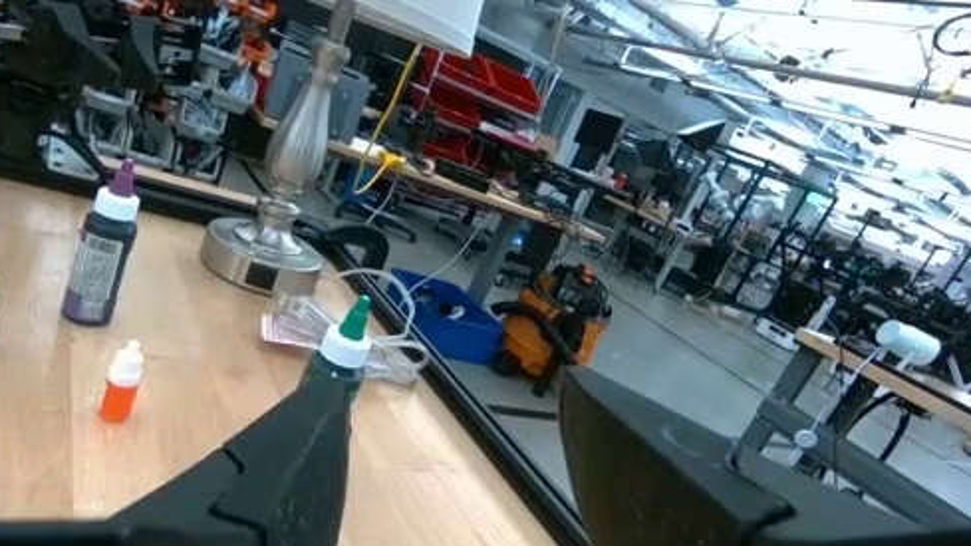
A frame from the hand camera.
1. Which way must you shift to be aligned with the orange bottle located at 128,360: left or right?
left
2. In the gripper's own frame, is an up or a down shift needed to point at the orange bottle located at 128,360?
down
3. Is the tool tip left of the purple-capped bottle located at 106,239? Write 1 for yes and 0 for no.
0
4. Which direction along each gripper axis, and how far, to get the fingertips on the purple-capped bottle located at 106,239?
0.206 m to the left; 0.070 m down; 0.317 m forward
